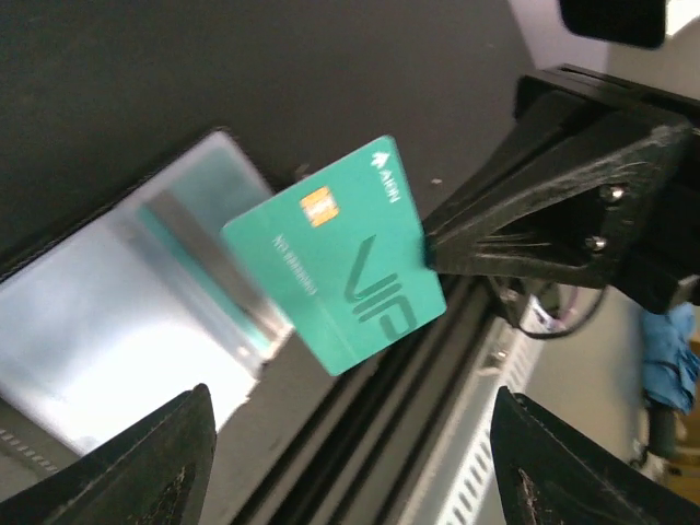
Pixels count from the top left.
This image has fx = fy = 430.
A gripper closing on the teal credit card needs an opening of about 0.05 meters.
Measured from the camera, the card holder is 0.16 meters away.
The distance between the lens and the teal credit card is 0.14 meters.
